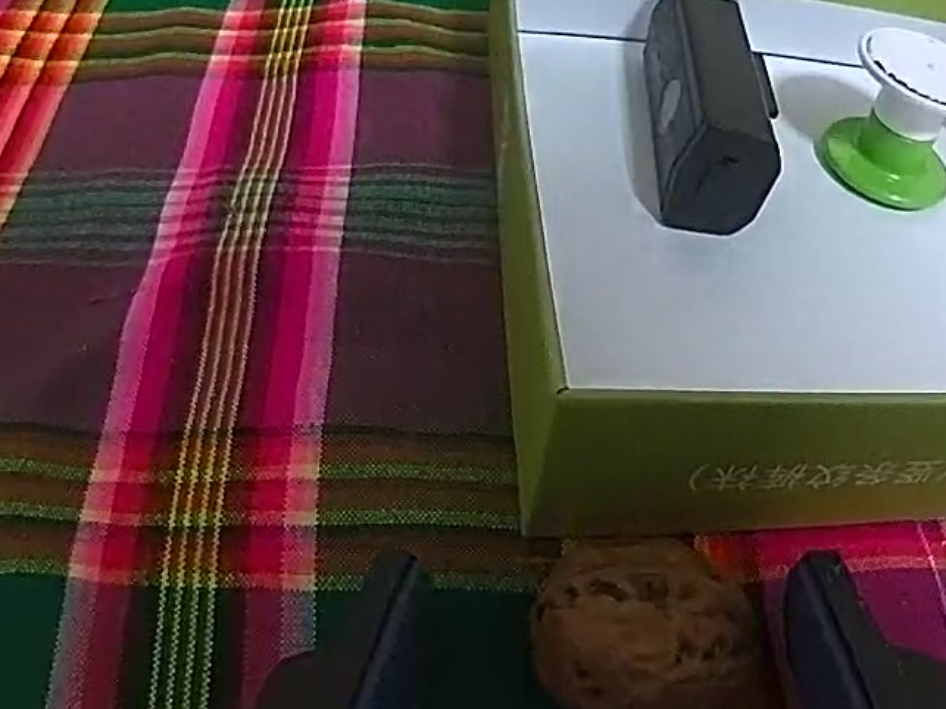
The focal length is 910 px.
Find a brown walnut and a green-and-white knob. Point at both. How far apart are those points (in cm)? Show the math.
Brown walnut: at (646, 640), depth ≈ 10.7 cm
Green-and-white knob: at (896, 125), depth ≈ 19.4 cm
Gap in the image plane ≈ 10.5 cm
Depth gap = 19.4 − 10.7 = 8.7 cm
Total distance = √(gap in the image plane² + depth gap²) = √(10.5² + 8.7²) = 13.6 cm
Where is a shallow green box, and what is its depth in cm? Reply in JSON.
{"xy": [904, 464], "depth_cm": 13.0}
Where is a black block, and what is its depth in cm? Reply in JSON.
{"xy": [708, 111], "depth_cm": 16.9}
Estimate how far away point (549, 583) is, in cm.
11.4
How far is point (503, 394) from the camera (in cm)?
15.1
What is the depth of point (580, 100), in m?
0.209
